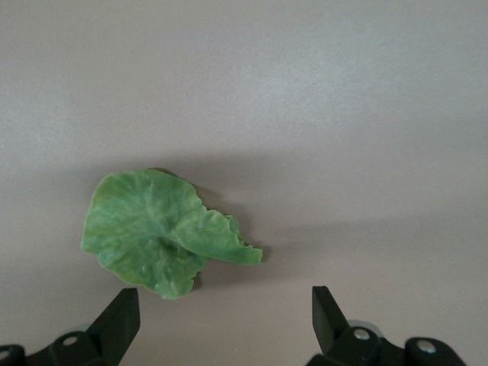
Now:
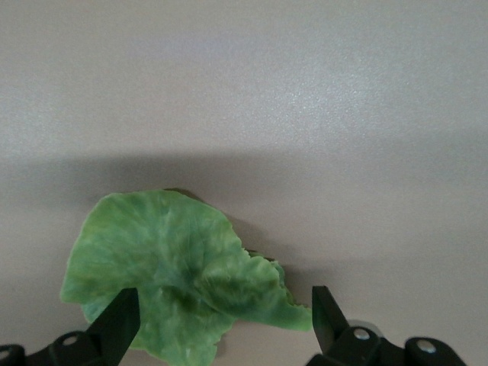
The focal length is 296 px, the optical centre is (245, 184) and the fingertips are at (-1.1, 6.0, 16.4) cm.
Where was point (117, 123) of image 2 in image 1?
[119, 118]
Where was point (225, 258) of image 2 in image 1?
[191, 213]
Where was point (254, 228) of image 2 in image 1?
[213, 193]
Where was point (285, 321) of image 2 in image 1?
[241, 258]
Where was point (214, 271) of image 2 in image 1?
[184, 223]
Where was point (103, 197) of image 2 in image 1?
[105, 176]
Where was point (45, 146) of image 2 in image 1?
[60, 142]
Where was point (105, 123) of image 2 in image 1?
[109, 119]
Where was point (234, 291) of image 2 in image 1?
[199, 237]
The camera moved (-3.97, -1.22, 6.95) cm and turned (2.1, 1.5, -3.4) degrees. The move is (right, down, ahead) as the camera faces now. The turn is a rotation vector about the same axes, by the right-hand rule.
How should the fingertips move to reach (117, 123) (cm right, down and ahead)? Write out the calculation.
Same point in image 1: (119, 118)
Lens distortion: small
With the camera's turn undone = (119, 118) rotated by (-2.1, -1.5, 3.4) degrees = (115, 121)
Disparity in x = 115 − 117 = -2 px, too small to triangulate
Estimated depth ≈ 16.6 cm
Right of the camera = (x − centre x) × depth / focal length = (117 − 245) × 16.6 / 296 = -7.2 cm
Down from the camera = (y − centre y) × depth / focal length = (123 − 184) × 16.6 / 296 = -3.4 cm
From the fingertips = (right, down, depth) − fingertips = (-7.2, -3.4, 16.6) − (-1.1, 6.0, 16.4) = (-6.1, -9.4, 0.2) cm
Would the fingertips close on that exact spot? no
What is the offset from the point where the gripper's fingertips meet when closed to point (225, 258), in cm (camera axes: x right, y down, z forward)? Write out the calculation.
Same point in image 1: (191, 213)
Lens distortion: small
With the camera's turn undone = (191, 213) rotated by (-2.1, -1.5, 3.4) degrees = (181, 221)
Disparity in x = 181 − 225 = -44 px
Pixels from centre = 181 − 245 = -64 px
Depth = (focal length × move right − pixels from centre × move ahead) / disparity = (296 × (-3.97) − (-64) × 6.95) / (-44) = (-1175.12 − (-444.8)) / (-44) = -730.32 / (-44) = 16.6 cm
Right of the camera = (x − centre x) × depth / focal length = (225 − 245) × 16.6 / 296 = -1.1 cm
Down from the camera = (y − centre y) × depth / focal length = (258 − 184) × 16.6 / 296 = 4.2 cm
From the fingertips = (right, down, depth) − fingertips = (-1.1, 4.2, 16.6) − (-1.1, 6.0, 16.4) = (0.0, -1.8, 0.2) cm
Would the fingertips close on that exact spot? maybe
